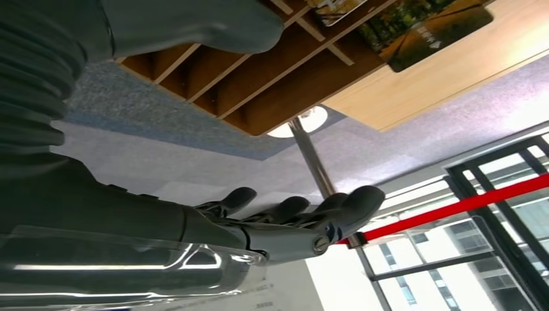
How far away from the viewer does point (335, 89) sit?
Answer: Roughly 22.6 centimetres.
